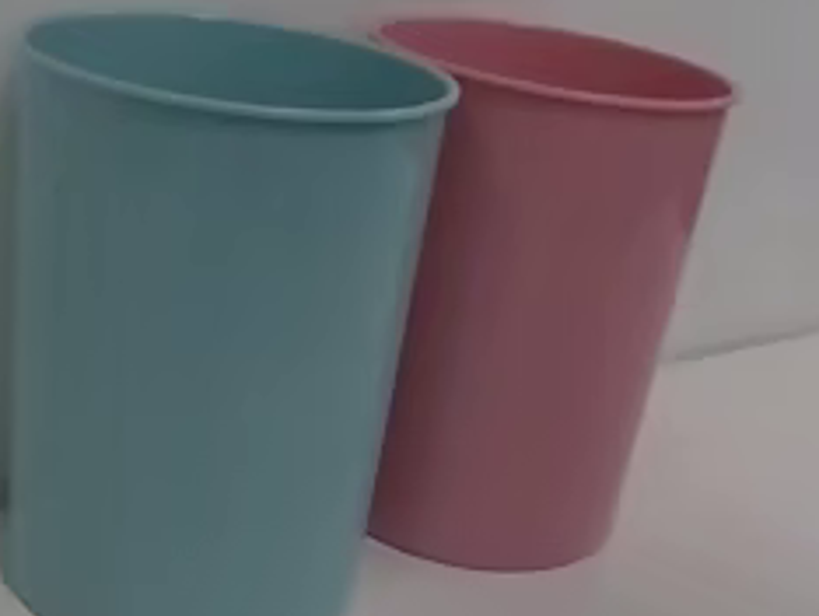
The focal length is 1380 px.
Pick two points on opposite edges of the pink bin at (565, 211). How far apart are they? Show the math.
Real span ≈ 25.9 cm
Edges: (549, 566), (556, 34)
Span in the image = √((556 - 549)² + (566 - 34)²) = 532 px
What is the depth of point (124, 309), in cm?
47.1
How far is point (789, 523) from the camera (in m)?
0.718
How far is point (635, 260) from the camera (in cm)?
57.8
